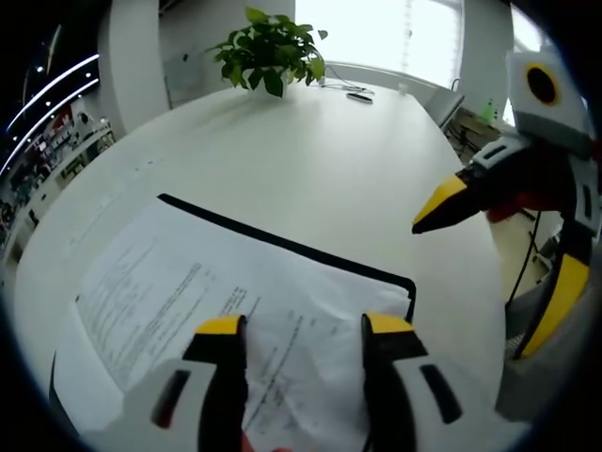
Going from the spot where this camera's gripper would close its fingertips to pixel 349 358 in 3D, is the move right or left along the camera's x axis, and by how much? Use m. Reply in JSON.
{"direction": "right", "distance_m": 0.025}

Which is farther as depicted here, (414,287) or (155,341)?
(414,287)

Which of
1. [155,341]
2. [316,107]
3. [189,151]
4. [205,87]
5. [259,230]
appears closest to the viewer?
[155,341]

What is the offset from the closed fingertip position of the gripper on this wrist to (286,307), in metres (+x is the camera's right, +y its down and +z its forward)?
(-0.015, -0.004, 0.009)

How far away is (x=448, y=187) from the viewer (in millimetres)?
102

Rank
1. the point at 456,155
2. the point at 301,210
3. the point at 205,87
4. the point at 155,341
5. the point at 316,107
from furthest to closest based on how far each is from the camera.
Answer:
the point at 205,87
the point at 316,107
the point at 456,155
the point at 301,210
the point at 155,341

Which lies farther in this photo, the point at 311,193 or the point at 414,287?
the point at 311,193

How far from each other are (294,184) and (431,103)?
1.022 metres

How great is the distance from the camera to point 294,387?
88 mm

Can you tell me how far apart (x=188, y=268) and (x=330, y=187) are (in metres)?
0.175

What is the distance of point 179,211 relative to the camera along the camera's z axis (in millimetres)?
194

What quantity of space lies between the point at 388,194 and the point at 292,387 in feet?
0.730

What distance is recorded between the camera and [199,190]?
228 millimetres

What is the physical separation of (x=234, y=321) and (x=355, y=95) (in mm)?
841

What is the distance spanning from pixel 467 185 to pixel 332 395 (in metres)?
0.153

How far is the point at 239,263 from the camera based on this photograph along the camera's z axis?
150 millimetres

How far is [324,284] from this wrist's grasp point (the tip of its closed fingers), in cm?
2.9

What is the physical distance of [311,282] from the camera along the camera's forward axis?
13.7 centimetres

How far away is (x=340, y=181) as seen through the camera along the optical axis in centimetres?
24.0

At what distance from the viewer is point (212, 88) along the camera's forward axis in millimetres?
2048

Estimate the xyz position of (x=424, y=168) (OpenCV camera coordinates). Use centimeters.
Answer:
(20.6, -9.9, 28.2)

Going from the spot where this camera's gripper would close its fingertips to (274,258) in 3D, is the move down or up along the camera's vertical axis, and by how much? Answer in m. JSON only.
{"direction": "up", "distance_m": 0.033}

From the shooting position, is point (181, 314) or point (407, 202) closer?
point (181, 314)

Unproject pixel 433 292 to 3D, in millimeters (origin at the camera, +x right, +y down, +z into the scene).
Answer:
(113, 58, 139)

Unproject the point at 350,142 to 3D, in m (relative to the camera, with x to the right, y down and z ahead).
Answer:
(0.084, -0.149, 0.325)

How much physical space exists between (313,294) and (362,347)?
50 millimetres

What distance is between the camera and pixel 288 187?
0.230 m
